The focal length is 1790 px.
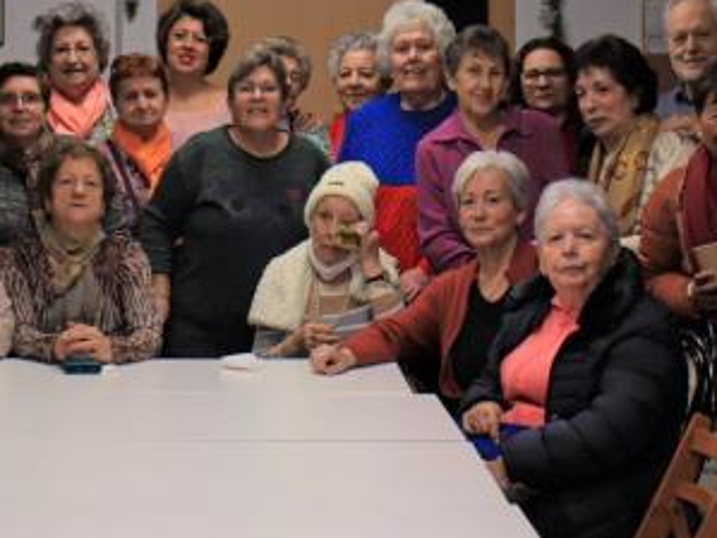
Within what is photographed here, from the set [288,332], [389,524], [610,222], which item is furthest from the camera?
[288,332]

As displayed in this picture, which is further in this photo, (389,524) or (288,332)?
(288,332)

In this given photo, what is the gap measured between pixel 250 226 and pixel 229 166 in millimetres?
163

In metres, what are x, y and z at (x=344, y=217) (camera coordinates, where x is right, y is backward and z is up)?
(-0.03, -4.17, 0.12)

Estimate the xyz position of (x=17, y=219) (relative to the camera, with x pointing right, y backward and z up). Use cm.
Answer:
(-82, -428, 12)

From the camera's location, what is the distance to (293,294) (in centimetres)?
422

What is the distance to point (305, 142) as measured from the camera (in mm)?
4554

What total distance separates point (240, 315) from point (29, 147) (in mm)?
665

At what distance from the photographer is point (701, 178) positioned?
3.97 metres

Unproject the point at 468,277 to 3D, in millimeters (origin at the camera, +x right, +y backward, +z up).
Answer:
(247, -4006, -19)

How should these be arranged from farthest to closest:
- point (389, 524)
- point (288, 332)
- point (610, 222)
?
point (288, 332) > point (610, 222) > point (389, 524)

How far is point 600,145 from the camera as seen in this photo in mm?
4573

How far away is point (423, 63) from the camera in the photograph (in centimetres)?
470

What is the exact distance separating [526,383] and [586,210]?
368mm

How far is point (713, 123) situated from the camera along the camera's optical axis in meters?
3.93

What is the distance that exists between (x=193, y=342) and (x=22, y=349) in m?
0.57

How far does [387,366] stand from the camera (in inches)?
157

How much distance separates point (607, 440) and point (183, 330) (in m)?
1.43

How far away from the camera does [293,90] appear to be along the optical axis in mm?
4876

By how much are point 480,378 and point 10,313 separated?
107cm

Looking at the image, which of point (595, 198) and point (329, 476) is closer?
point (329, 476)

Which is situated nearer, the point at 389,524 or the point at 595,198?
the point at 389,524

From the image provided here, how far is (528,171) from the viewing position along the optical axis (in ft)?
14.2
